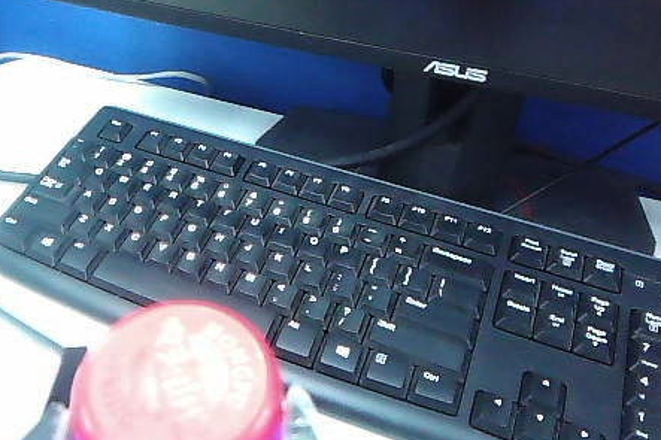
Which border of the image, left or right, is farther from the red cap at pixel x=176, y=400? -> Right.
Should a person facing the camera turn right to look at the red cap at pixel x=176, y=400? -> Yes.
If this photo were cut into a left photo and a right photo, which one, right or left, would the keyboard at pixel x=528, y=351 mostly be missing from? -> Left.
